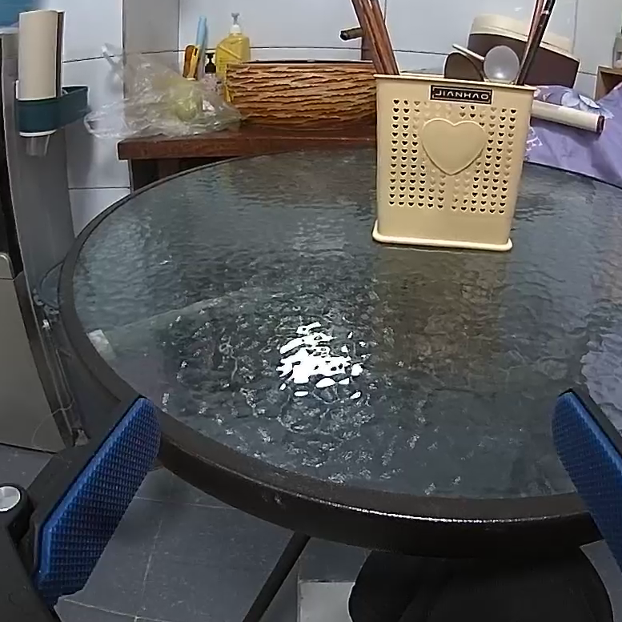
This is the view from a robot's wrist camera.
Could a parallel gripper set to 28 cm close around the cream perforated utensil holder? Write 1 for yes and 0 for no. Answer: 1
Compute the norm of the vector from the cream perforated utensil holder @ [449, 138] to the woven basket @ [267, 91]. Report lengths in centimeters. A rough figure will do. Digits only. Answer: 64
